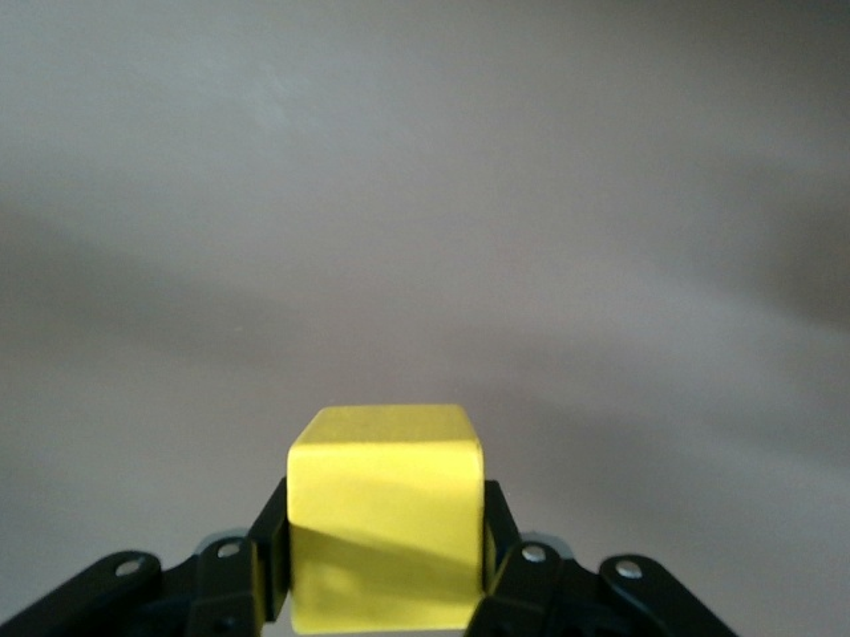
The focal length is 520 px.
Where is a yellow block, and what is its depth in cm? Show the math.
Pixel: (385, 481)
Opposite edges: (290, 521), (482, 514)
Size in pixels = sqrt((482 - 290)**2 + (521 - 514)**2) = 192 px
True size ~ 5.0 cm
Distance from the camera = focal length * true size / size in pixels = 520 * 5.0 / 192 = 13.5 cm
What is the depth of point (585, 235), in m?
0.374
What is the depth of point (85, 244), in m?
0.397
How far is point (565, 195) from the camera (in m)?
0.369
